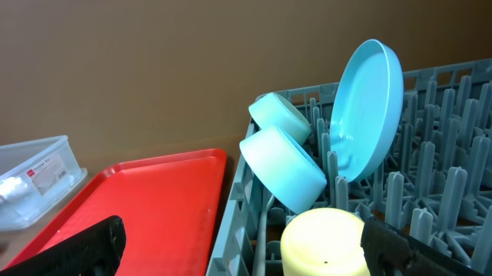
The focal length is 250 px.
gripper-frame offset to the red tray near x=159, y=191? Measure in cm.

16 cm to the left, then 22 cm down, then 31 cm forward

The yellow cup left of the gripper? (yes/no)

No

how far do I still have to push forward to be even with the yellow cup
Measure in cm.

4 cm

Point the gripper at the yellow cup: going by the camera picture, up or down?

Down

